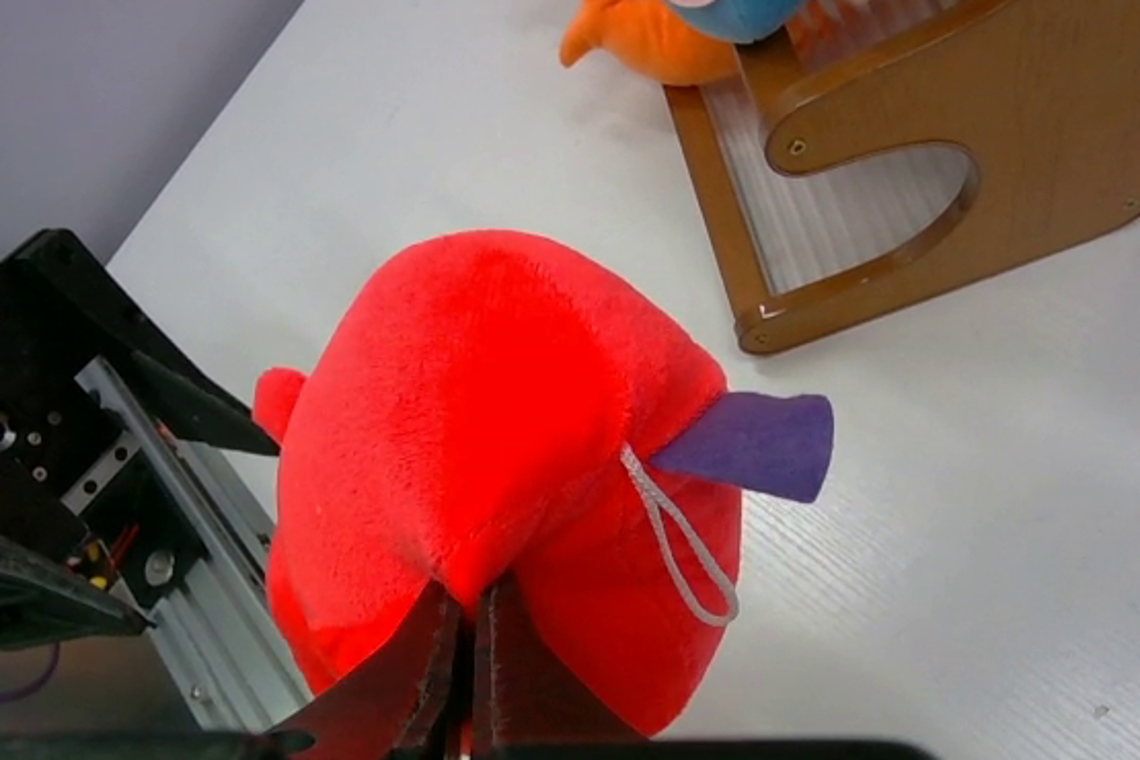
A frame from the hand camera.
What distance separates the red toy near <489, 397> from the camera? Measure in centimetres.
14 cm
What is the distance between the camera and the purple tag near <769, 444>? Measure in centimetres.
15 cm
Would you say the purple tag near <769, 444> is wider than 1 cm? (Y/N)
Y
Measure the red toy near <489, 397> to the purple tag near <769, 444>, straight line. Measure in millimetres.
51 mm
